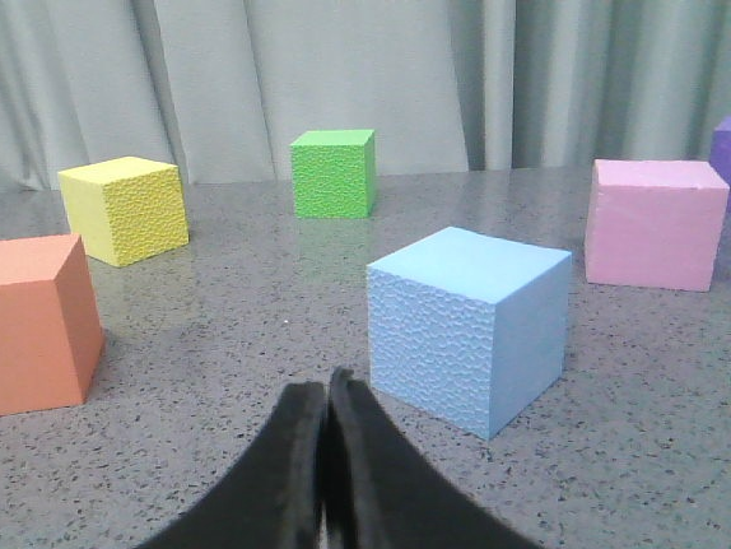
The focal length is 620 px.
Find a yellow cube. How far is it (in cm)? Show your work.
Location: (124, 203)
Edge pixels: (69, 223), (182, 199)
Size in pixels = sqrt((182 - 69)^2 + (223 - 199)^2) = 116 px
True size: about 8.4 cm
Depth = focal length * true size / size in pixels = 620 * 8.4 / 116 = 44.9 cm
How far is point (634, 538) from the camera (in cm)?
19.6
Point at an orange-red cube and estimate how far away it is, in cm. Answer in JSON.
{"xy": [8, 321], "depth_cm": 26.2}
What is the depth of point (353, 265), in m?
0.416
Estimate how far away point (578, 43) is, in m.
0.594
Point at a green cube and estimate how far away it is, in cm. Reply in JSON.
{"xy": [333, 159], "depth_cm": 49.1}
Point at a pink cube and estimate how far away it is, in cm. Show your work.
Location: (656, 210)
Edge pixels: (651, 285), (660, 162)
Size in pixels = sqrt((660 - 651)^2 + (285 - 162)^2) = 123 px
True size: about 7.4 cm
Depth = focal length * true size / size in pixels = 620 * 7.4 / 123 = 37.3 cm
